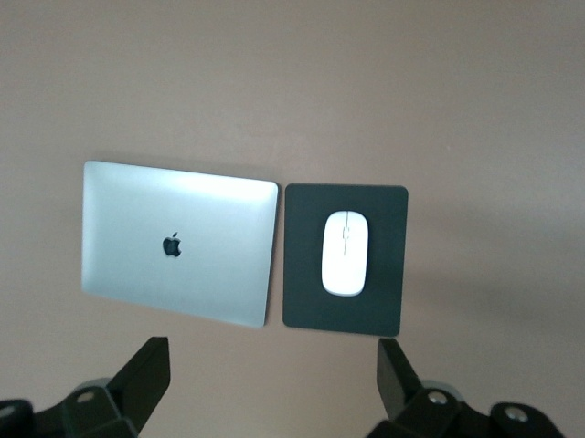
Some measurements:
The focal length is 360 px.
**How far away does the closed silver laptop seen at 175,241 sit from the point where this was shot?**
52.2cm

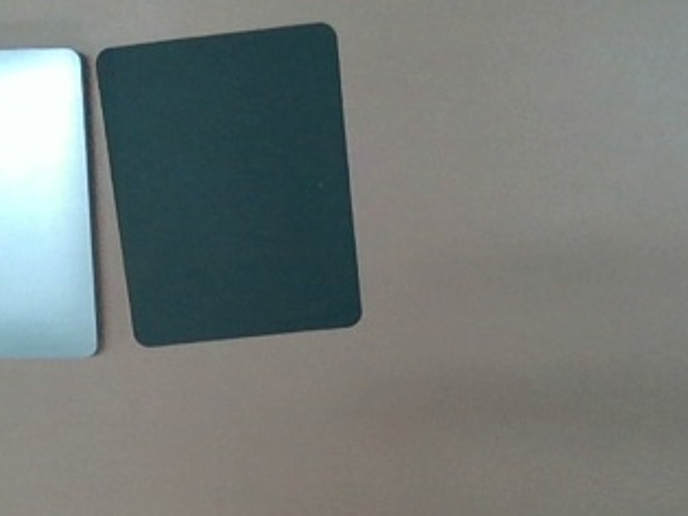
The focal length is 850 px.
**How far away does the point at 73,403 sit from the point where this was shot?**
60.2cm

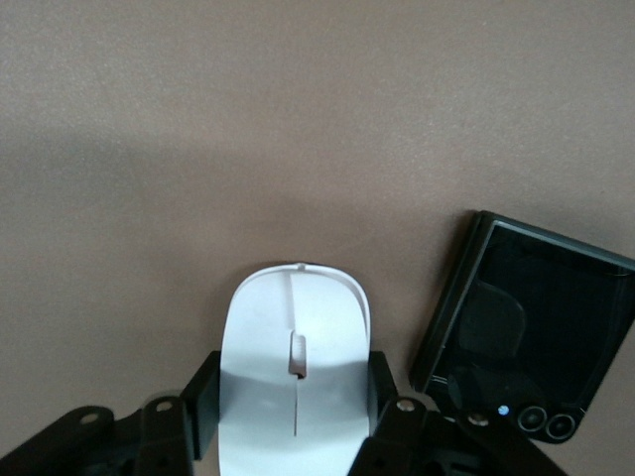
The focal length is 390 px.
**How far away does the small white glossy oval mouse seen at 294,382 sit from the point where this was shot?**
14.1cm

